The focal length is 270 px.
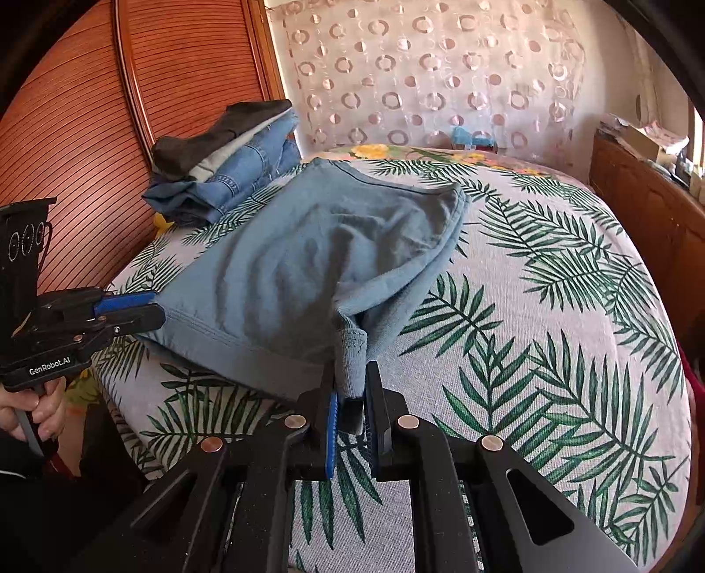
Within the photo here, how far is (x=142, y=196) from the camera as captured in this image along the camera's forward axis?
0.37m

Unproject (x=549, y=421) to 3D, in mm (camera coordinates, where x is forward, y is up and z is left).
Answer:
(128, -62, -114)

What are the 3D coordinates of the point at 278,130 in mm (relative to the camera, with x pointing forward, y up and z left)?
(411, 310, 122)

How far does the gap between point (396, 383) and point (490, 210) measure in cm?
23.1

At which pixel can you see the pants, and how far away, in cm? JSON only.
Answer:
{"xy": [309, 265], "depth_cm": 23.8}

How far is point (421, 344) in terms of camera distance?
178 mm

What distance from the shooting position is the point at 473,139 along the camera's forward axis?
1645 millimetres

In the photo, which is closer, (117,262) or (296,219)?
(296,219)

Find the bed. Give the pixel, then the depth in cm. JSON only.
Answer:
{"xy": [551, 353], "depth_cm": 15.4}

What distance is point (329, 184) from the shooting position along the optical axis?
33.8 cm

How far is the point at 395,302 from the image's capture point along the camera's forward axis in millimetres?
185

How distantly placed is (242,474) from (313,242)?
21.8cm

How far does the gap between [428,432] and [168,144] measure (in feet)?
1.68

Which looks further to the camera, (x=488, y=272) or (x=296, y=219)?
(x=296, y=219)

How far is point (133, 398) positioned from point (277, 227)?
0.719 feet

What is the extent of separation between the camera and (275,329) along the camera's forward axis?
0.20 metres

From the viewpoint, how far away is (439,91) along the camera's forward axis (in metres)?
1.52

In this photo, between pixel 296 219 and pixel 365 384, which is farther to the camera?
pixel 296 219

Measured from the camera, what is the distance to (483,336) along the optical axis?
173mm
